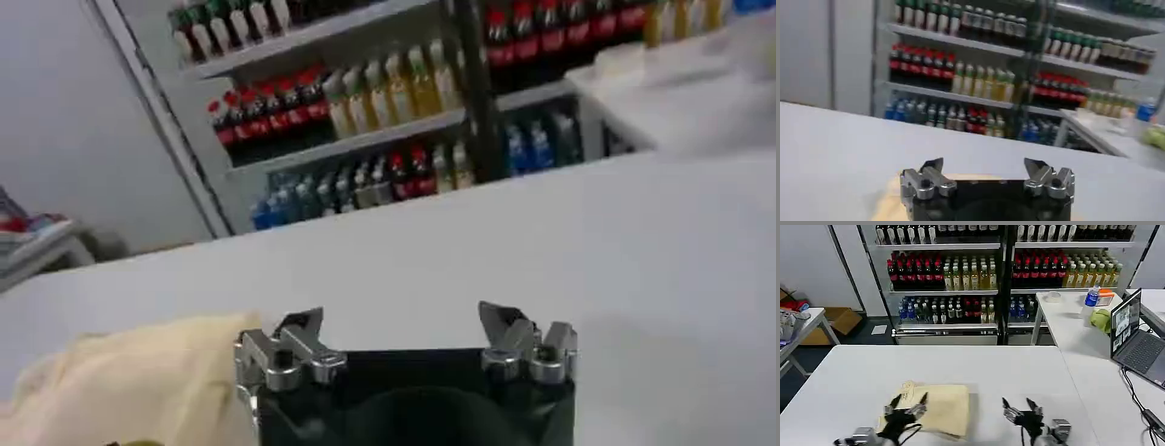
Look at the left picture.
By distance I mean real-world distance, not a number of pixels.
The Euclidean distance from the spot at pixel 439,137 to the spot at pixel 174,77 measures 0.92 m.
The camera is separated from the spot at pixel 439,137 by 1.49 m.
The distance from the camera to the spot at pixel 127,194 is 2.31 m.
Of the spot at pixel 199,195 and the spot at pixel 24,294, the one nearer the lens is the spot at pixel 24,294.
The camera depth at the spot at pixel 174,77 is 1.31 m.
